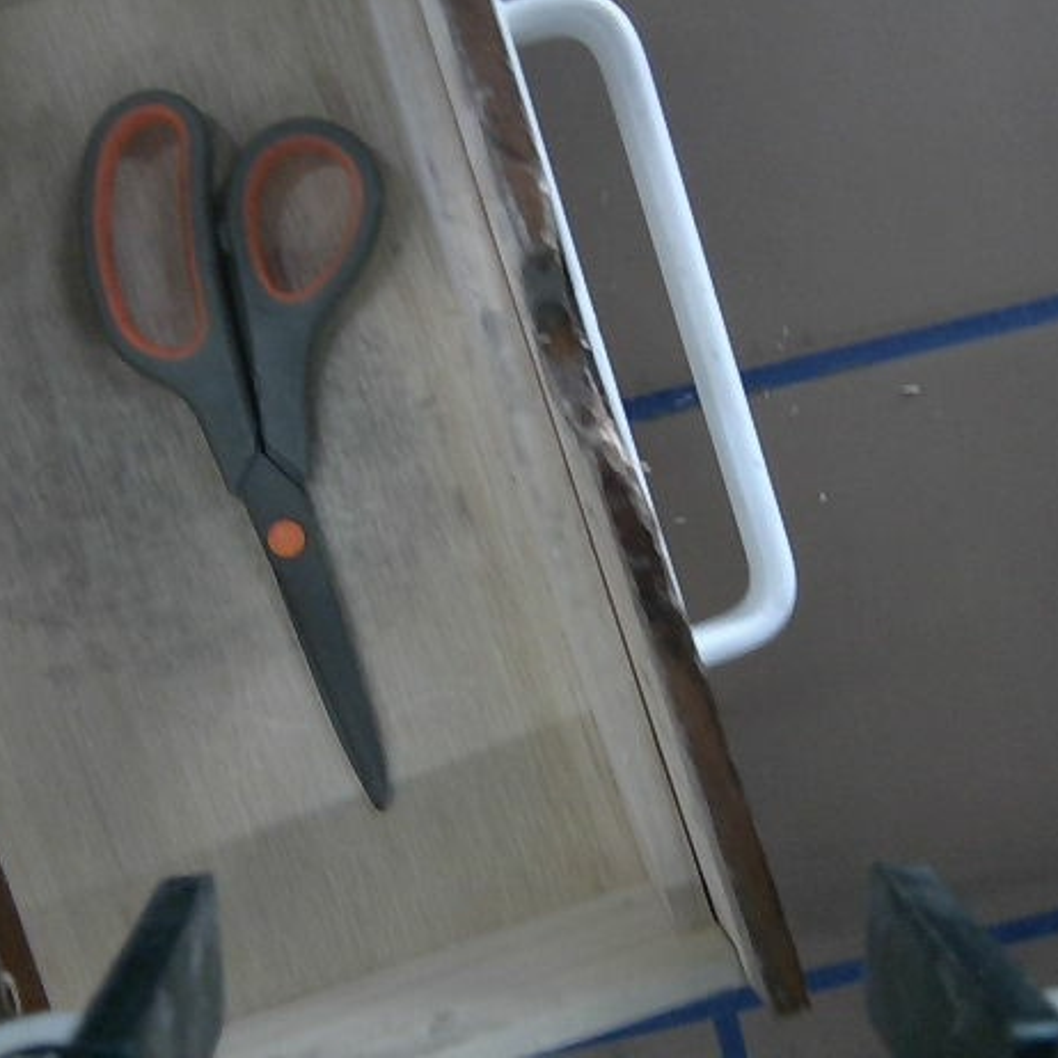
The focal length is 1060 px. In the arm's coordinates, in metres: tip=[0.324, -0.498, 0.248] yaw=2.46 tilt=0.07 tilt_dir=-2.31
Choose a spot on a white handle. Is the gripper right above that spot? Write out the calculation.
White handle: pixel (575, 14)
Spot straight below the gripper: (502, 704)
Offset right in the image ≈ 0.019 m
Offset up in the image ≈ 0.169 m
Image right, in the arm's axes = (cos(yaw), sin(yaw)) = (cos(2.46), sin(2.46)) = (-0.777, 0.630)
Image up, in the arm's axes = (-sin(yaw), cos(yaw)) = (-0.630, -0.777)
Move = offset right × image right + offset up × image up = 0.019 × (-0.777, 0.630) + 0.169 × (-0.630, -0.777) = (-0.121, -0.119) m
Goal = tip + move = (0.324, -0.498) + (-0.121, -0.119) = (0.203, -0.617) m
Length of the move = √((-0.121)² + (-0.119)²) = 0.170 m
Lined up (within 0.02 m)? 0.170 ≥ 0.02, so no
